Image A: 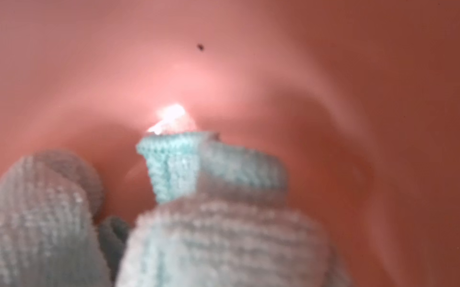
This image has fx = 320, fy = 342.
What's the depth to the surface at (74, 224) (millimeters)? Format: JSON {"value_mm": 78}
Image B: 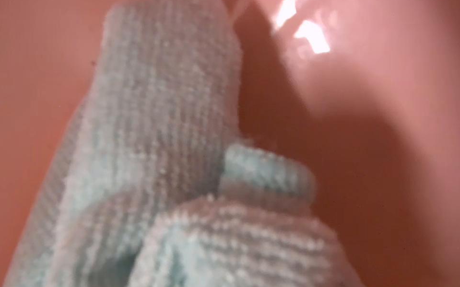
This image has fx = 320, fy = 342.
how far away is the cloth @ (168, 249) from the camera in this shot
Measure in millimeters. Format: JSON {"value_mm": 57}
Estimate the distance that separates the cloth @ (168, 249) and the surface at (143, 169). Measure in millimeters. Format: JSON {"value_mm": 17}
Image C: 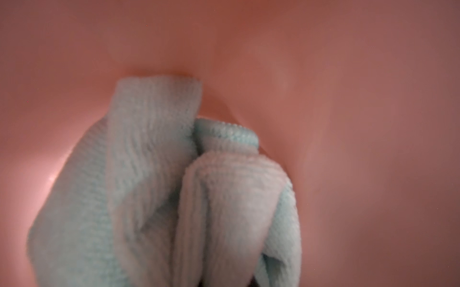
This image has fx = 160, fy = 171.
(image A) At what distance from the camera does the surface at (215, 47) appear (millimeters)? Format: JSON {"value_mm": 92}
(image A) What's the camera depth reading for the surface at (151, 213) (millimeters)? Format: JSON {"value_mm": 66}
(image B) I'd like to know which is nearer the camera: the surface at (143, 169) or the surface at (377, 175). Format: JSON {"value": "surface at (143, 169)"}
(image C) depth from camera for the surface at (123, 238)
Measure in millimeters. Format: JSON {"value_mm": 64}
